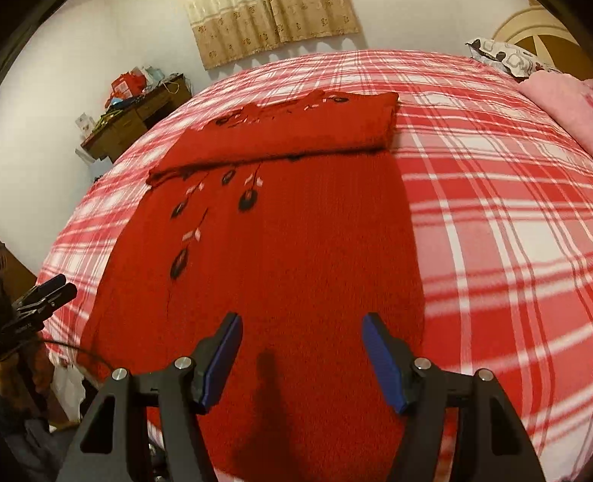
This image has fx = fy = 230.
Could you estimate how far the red knit sweater at x=283, y=260 is from the camera (centimeters)? Digits only.
=> 16.1
Depth reading at the point at x=230, y=293 (centimeters)? Digits only.
=> 15.7
Give me the range from the camera to the point at x=265, y=160. In centimeters, please. Digits only.
=> 25.5
Camera-to-point at x=222, y=375 range (centimeters)? Digits only.
=> 7.6
Find the depth of the point at x=181, y=321. In centimeters, please. Digits only.
=> 15.4
If I'm looking through this camera, how far away is the point at x=258, y=63 (centimeters)? Digits only.
=> 175.8
Give me the direct distance from the red knit sweater at x=283, y=260 to the point at x=196, y=263. In centimeters, please. Digits only.
=> 8.0
Need to know the nearer one: the point at x=451, y=375 or the point at x=196, y=263.
=> point at x=451, y=375
